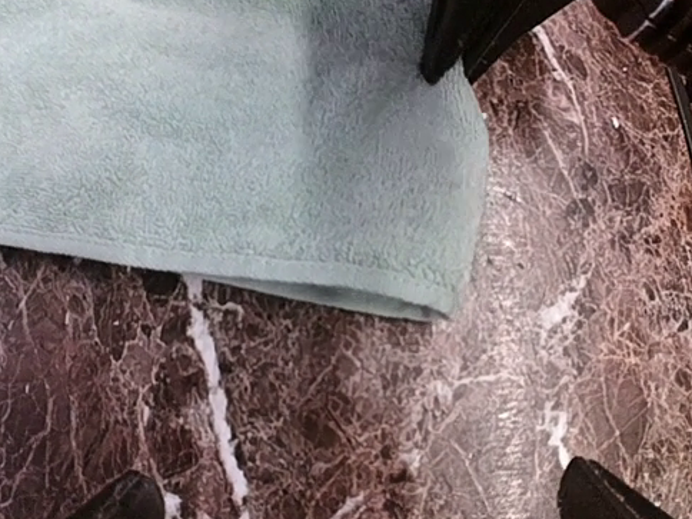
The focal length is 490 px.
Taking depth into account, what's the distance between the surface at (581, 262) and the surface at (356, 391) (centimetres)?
9.6 centimetres
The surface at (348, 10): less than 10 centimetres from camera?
No
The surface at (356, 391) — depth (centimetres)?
15.7 centimetres
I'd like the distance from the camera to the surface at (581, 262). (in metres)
0.171 metres
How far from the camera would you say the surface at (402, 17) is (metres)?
0.168 metres
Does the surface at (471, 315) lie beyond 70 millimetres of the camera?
Yes
